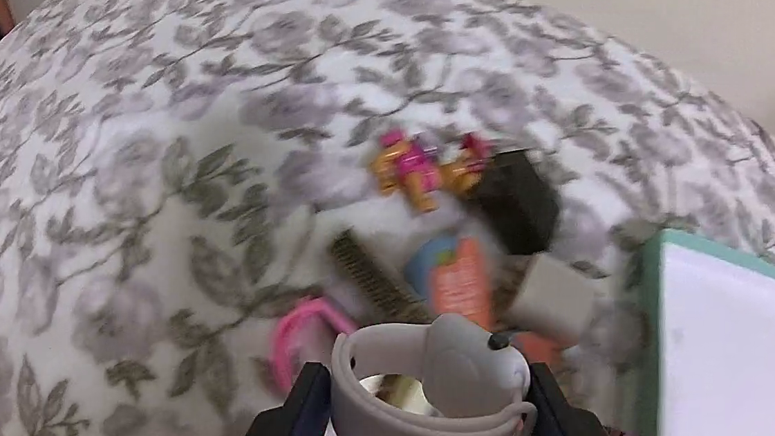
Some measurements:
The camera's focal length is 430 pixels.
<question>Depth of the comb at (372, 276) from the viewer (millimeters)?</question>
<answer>It's about 217 millimeters away.</answer>
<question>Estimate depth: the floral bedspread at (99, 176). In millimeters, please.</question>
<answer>244 millimeters, roughly.</answer>
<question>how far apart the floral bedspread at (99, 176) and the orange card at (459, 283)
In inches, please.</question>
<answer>Best guess: 10.7 inches.</answer>
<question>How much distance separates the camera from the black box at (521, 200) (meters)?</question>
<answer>About 0.223 meters.</answer>
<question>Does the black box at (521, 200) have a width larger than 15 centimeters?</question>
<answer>Nope</answer>
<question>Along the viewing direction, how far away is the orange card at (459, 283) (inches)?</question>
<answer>About 8.8 inches.</answer>
